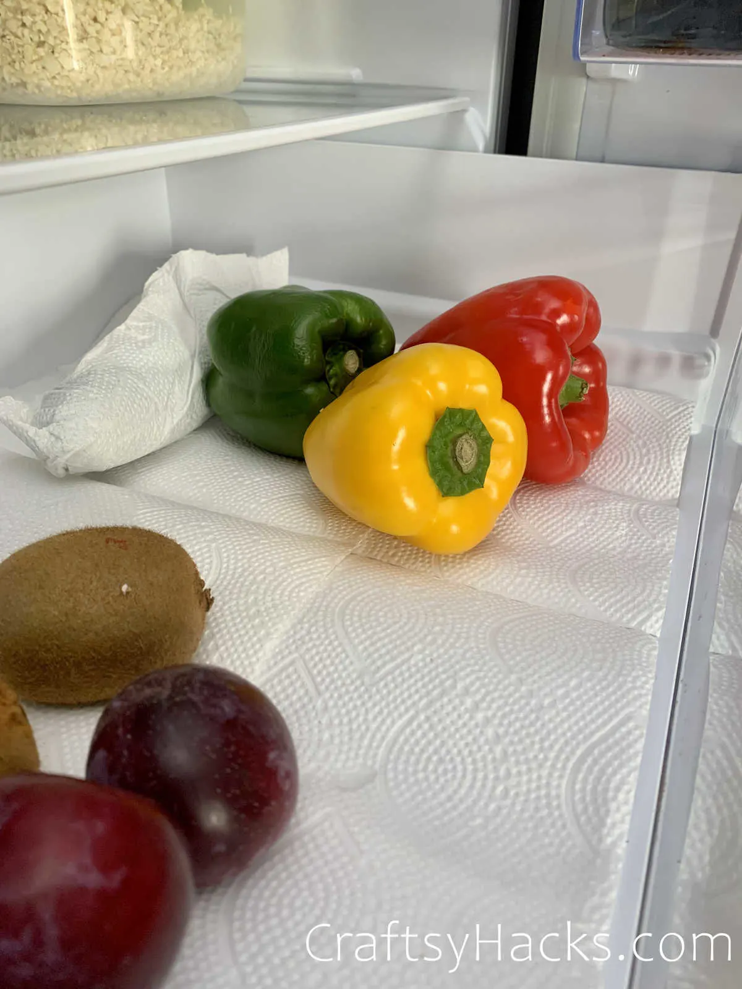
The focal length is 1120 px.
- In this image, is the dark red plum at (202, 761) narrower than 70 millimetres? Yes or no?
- Yes
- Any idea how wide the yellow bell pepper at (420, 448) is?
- 80 millimetres
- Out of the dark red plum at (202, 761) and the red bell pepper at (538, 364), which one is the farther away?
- The red bell pepper
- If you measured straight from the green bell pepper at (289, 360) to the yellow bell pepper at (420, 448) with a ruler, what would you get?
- 81 millimetres
